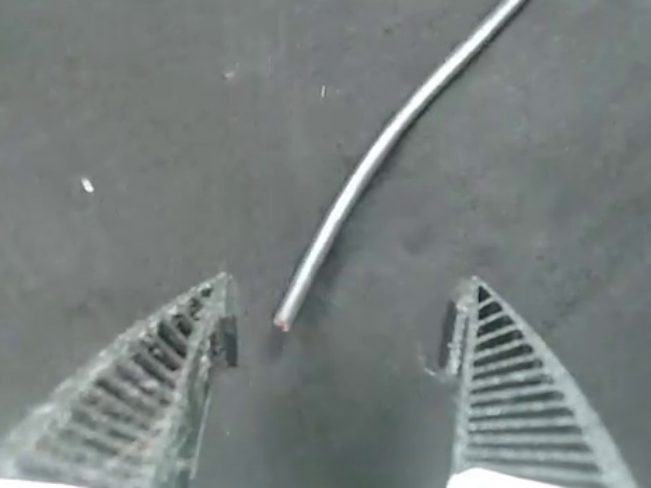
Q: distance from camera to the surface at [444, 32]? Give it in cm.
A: 16.8 centimeters
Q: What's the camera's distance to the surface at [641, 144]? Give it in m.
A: 0.166 meters
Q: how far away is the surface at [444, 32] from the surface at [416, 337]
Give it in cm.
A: 8.0 centimeters
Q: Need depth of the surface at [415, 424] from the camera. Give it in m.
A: 0.153 meters
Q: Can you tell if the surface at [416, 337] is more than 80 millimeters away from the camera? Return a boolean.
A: true
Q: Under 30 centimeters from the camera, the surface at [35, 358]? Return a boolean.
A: true
